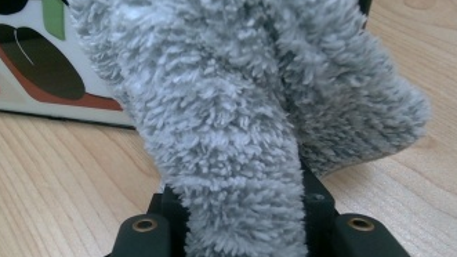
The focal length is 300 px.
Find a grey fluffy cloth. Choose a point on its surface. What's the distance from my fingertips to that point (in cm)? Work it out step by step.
Where the fingertips would meet: at (233, 184), depth ≈ 11.2 cm
Grey fluffy cloth: at (253, 79), depth ≈ 7.2 cm
Ahead = object depth − fingertip depth = 7.2 − 11.2 = -4.0 cm
Right of the fingertips ≈ 0.1 cm
Down from the fingertips ≈ -2.8 cm
Distance = √(ahead² + right² + down²) = √((-4.0)² + 0.1² + (-2.8)²) = 4.9 cm
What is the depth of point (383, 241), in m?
0.07
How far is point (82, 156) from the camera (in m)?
0.17
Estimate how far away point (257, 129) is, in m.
0.07
